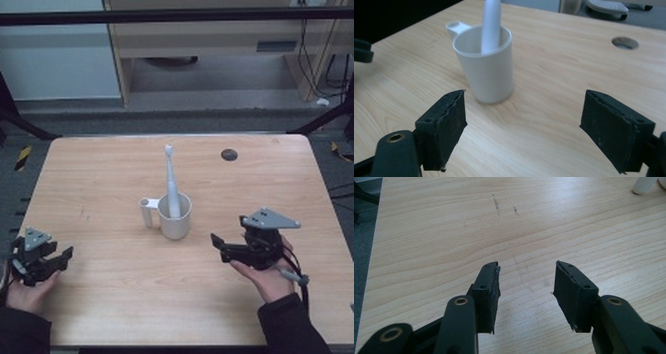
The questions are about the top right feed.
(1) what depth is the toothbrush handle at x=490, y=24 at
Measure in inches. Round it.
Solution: 8 inches
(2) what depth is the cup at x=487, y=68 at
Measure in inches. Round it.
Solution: 8 inches
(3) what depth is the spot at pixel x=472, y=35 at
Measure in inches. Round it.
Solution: 9 inches
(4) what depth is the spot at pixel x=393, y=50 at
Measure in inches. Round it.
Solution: 16 inches
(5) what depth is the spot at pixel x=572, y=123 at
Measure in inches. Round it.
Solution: 9 inches
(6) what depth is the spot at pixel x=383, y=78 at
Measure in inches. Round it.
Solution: 13 inches
